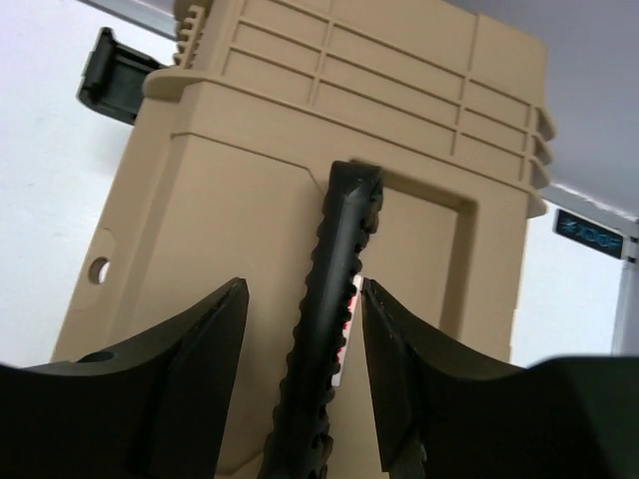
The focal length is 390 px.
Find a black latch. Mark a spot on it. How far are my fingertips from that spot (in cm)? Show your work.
Where the fingertips would meet: pixel (303, 289), depth ≈ 14.9 cm
Black latch: pixel (116, 70), depth ≈ 25.5 cm
Forward = object depth - fingertip depth = 25.5 - 14.9 = 10.6 cm
Right of the fingertips ≈ -12.8 cm
Down from the fingertips ≈ -13.2 cm
Distance = sqrt(forward^2 + right^2 + down^2) = sqrt(10.6^2 + (-12.8)^2 + (-13.2)^2) = 21.2 cm
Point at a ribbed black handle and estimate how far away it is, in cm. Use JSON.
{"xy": [298, 446], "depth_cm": 14.0}
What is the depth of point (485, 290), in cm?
21.2
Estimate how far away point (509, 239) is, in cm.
21.8
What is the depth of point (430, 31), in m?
0.222
